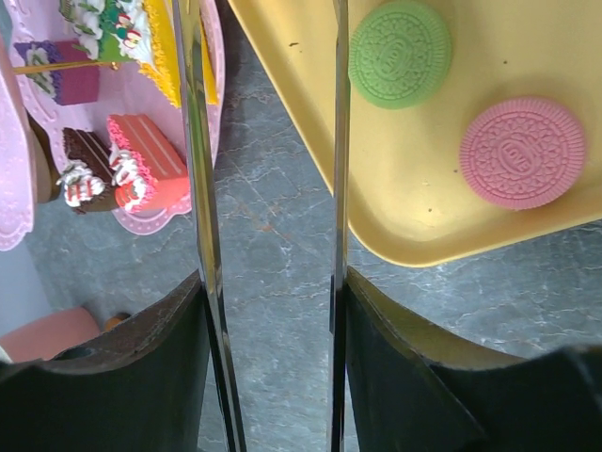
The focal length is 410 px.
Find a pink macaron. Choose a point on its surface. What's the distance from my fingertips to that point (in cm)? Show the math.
Where the fingertips would meet: pixel (275, 275), depth: about 14.9 cm
Pink macaron: pixel (522, 146), depth: about 15.9 cm
Ahead = object depth - fingertip depth = 15.9 - 14.9 = 1.0 cm
Right of the fingertips: about 9.7 cm
Down from the fingertips: about -4.9 cm
Distance = sqrt(ahead^2 + right^2 + down^2) = sqrt(1.0^2 + 9.7^2 + (-4.9)^2) = 10.9 cm
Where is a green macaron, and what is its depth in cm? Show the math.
Pixel: (401, 42)
Edges: (349, 54), (451, 54)
Apparent span = 451 - 349 = 102 px
Physical span: about 4.4 cm
Distance from the camera = focal length * physical span / apparent span = 410 * 4.4 / 102 = 17.7 cm
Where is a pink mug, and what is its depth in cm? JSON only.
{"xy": [65, 329], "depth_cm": 50.4}
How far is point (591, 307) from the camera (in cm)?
17.2
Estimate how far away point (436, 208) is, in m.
0.194
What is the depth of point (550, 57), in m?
0.148
